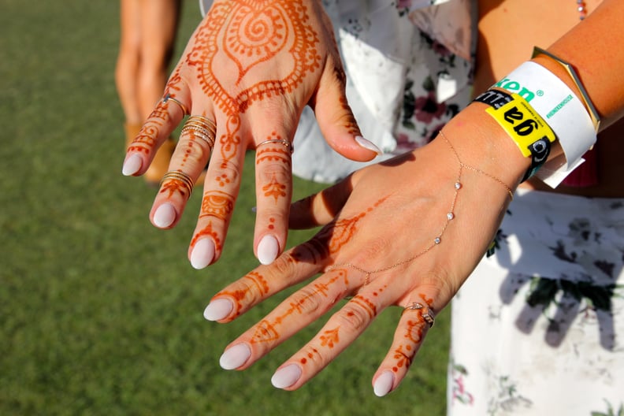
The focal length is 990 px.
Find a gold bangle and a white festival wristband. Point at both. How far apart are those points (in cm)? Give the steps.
Gold bangle: at (577, 83), depth ≈ 50.1 cm
White festival wristband: at (555, 117), depth ≈ 50.6 cm
Gap in the image plane ≈ 2.0 cm
Depth gap = 50.6 - 50.1 = 0.5 cm
Straight-line distance = √(gap in the image plane² + depth gap²) = √(2.0² + 0.5²) = 2.1 cm
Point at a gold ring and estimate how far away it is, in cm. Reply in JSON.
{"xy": [277, 141], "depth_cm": 50.8}
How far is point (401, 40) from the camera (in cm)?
62.5
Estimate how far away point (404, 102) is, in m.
0.658
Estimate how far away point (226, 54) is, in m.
0.542
